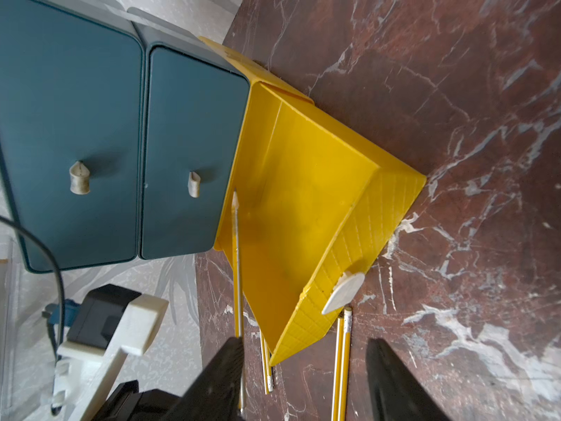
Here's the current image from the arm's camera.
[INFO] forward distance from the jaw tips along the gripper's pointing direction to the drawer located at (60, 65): 4 inches
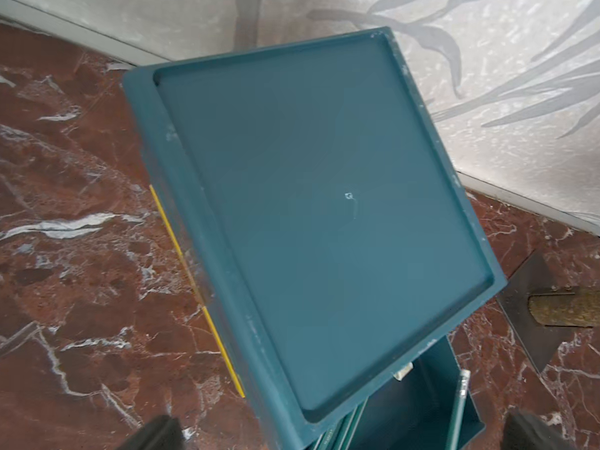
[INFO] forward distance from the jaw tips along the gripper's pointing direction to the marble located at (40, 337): 7 inches
